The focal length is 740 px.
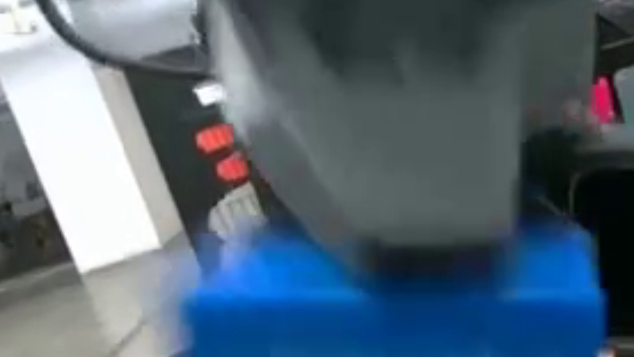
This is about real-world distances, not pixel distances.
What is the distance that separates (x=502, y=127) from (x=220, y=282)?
34 mm

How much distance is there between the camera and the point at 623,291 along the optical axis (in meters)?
0.154

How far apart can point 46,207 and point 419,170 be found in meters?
5.724

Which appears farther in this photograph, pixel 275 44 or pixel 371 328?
pixel 275 44

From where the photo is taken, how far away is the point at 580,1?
0.115 meters

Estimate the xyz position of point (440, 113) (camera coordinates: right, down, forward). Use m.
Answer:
(0.014, -0.007, 0.082)

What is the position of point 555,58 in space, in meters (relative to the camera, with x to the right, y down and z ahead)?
(0.037, -0.019, 0.112)

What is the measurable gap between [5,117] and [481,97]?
5753mm

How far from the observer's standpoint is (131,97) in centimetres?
532.5

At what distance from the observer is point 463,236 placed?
0.059m

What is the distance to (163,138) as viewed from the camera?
497.8 cm

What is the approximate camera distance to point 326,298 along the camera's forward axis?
60 millimetres

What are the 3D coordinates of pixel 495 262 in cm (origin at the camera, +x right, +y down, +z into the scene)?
(1.5, 0.7, 5.9)

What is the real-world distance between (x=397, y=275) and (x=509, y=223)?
10 millimetres

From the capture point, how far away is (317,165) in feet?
0.242

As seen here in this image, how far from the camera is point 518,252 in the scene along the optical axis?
0.200 feet

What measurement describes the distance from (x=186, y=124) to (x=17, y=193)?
1431 millimetres

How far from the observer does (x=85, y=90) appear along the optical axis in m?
5.373

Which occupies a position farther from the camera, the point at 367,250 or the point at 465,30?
the point at 465,30
